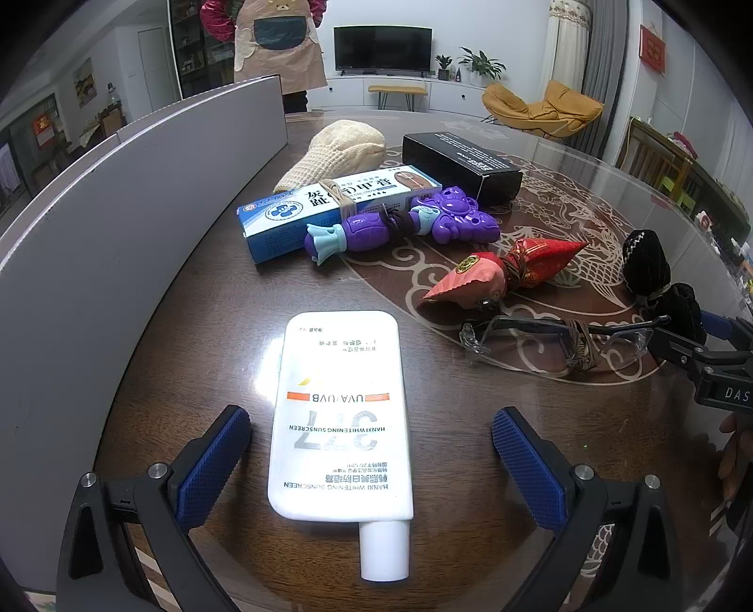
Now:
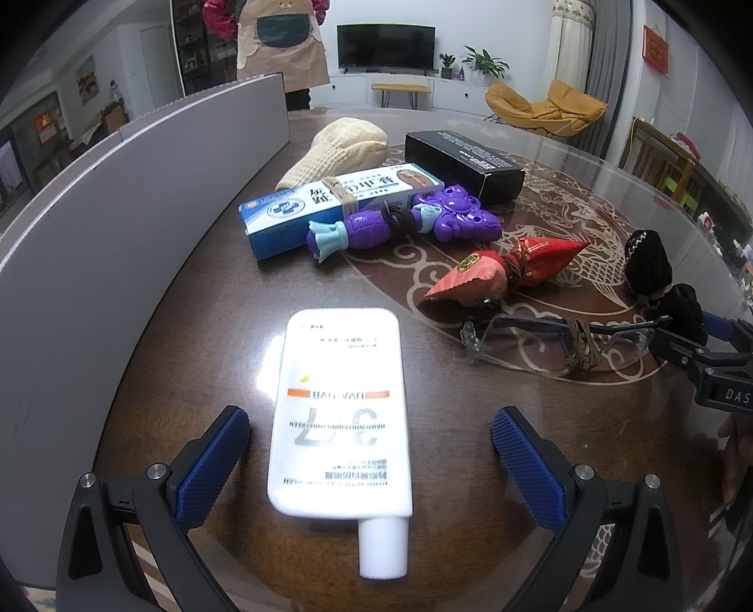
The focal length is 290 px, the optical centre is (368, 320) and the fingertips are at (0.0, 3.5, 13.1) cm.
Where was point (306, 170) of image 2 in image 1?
[303, 173]
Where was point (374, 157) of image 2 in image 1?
[372, 158]
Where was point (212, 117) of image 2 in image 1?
[210, 120]
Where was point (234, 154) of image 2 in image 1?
[231, 157]
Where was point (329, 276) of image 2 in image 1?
[328, 278]
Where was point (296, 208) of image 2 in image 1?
[294, 210]
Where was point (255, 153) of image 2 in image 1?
[252, 155]
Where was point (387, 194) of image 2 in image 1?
[385, 196]
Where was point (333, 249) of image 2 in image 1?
[332, 251]
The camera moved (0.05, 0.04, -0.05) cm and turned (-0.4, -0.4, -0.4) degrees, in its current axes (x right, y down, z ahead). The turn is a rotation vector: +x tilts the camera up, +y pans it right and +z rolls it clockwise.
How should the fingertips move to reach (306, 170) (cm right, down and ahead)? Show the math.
Same point in image 1: (303, 173)
Lens distortion: too large to triangulate
Estimated depth ≈ 19.9 cm
Right of the camera ≈ -4.8 cm
Down from the camera ≈ -11.6 cm
Offset = (right, down, depth) - fingertips = (-4.8, -11.6, 19.9) - (0.0, 3.5, 13.1) = (-4.8, -15.1, 6.8) cm
Is that point where the fingertips would close? no
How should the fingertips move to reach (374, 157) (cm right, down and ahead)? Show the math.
Same point in image 1: (372, 158)
Lens distortion: too large to triangulate
Estimated depth ≈ 21.1 cm
Right of the camera ≈ 0.5 cm
Down from the camera ≈ -13.5 cm
Offset = (right, down, depth) - fingertips = (0.5, -13.5, 21.1) - (0.0, 3.5, 13.1) = (0.5, -17.0, 8.0) cm
Is that point where the fingertips would close? no
